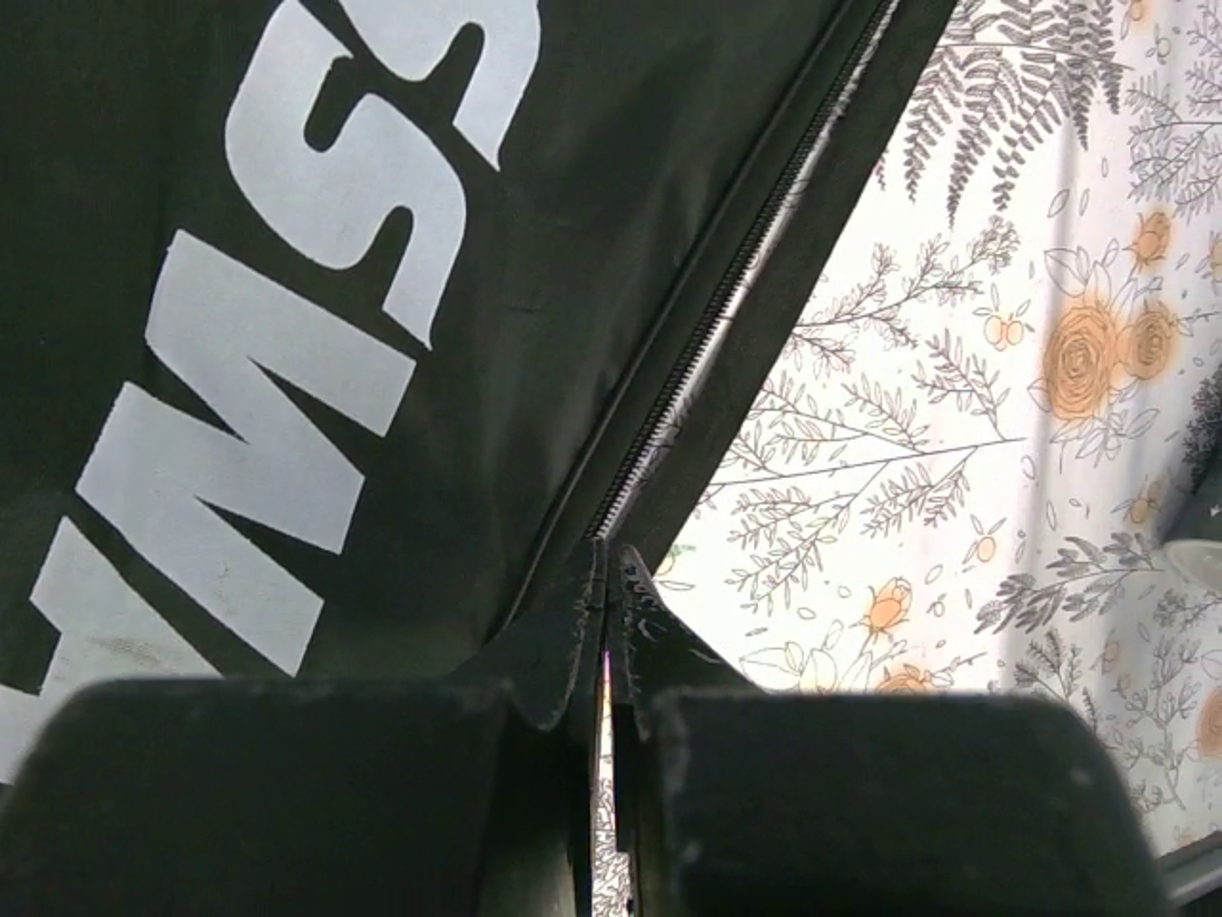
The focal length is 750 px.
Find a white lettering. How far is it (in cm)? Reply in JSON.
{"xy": [325, 201], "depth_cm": 14.1}
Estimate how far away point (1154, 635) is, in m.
0.319
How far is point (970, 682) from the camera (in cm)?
27.2
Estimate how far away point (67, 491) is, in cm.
12.9
